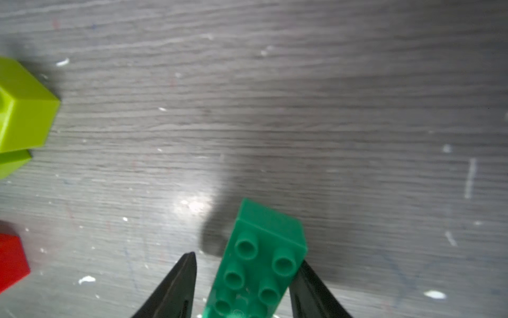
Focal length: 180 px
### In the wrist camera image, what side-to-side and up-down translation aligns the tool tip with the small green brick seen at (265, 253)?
right 0.8 cm, up 2.1 cm

